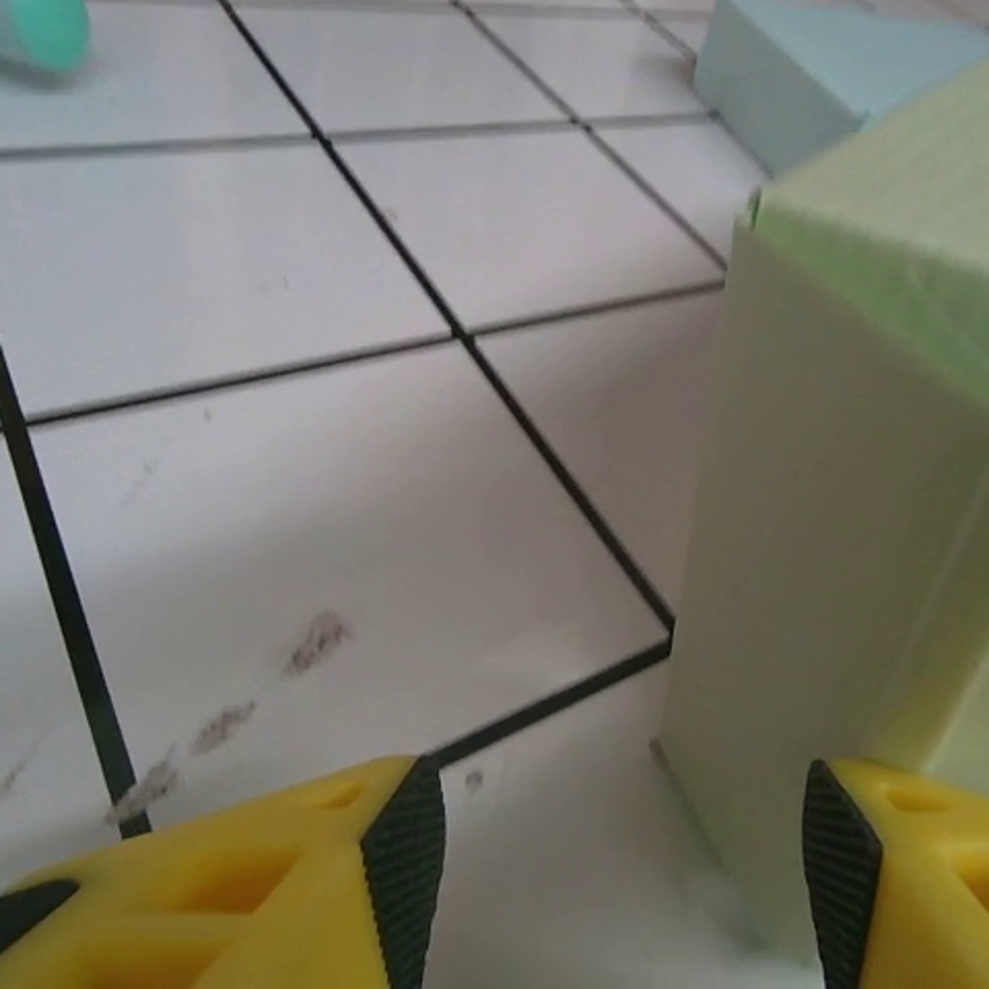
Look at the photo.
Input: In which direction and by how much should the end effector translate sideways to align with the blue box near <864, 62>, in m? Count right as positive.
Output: 0.094
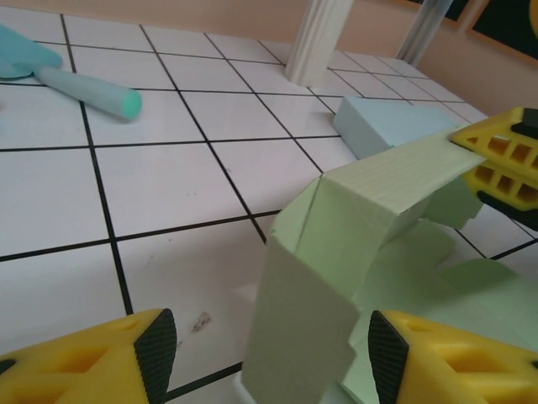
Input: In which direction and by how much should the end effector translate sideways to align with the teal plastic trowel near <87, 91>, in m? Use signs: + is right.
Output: -0.160
